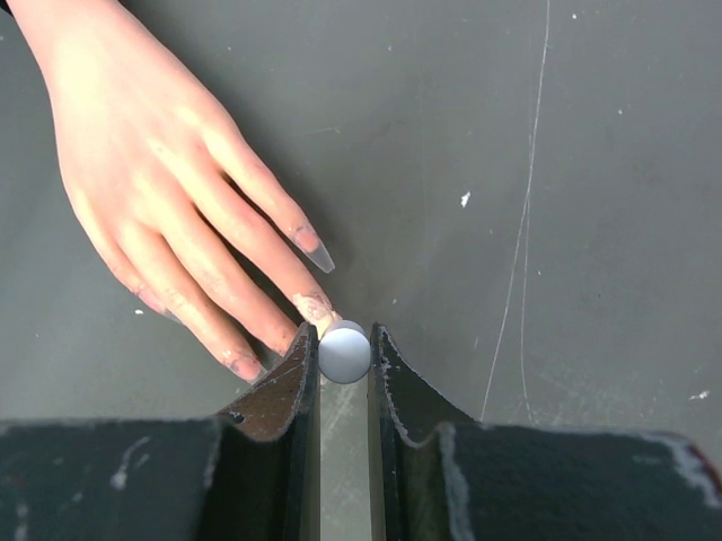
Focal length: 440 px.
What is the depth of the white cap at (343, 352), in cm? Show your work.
Real size ≈ 1.4 cm
Edge pixels: (319, 352), (370, 352)
Size in the image = 370 − 319 = 51 px
Distance = focal length × real size ÷ size in the image = 440 × 1.4 ÷ 51 = 12.1 cm
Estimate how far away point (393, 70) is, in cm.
19.8
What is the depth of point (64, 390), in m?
0.215
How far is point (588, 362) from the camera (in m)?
0.169
